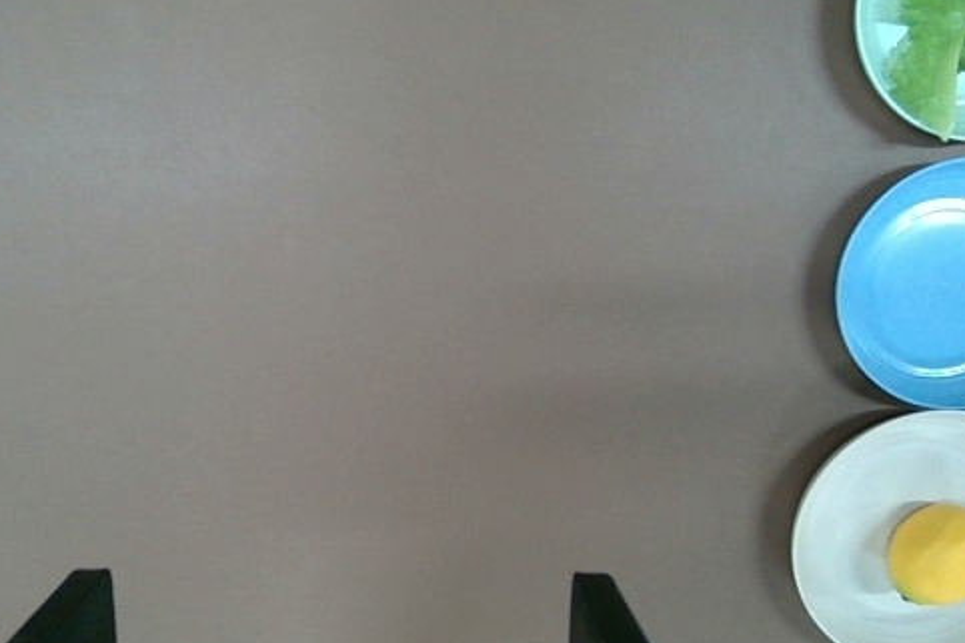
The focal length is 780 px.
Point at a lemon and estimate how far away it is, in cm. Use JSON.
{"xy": [947, 549], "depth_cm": 60.0}
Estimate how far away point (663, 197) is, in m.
0.614
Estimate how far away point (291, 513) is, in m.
0.659
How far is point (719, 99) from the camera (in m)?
0.602
